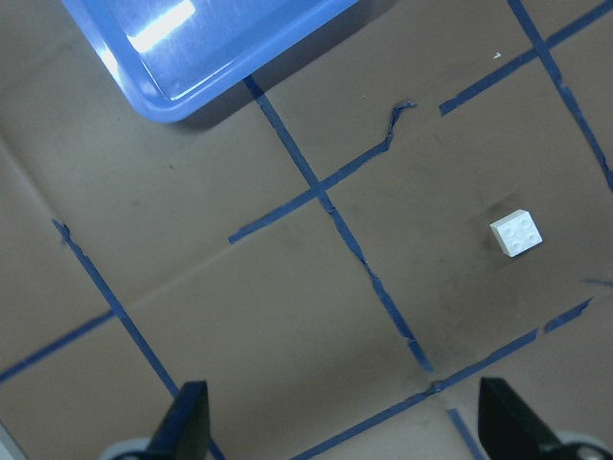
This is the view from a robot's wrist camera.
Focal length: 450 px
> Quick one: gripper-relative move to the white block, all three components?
Right 17.7cm; up 2.8cm; forward 25.2cm
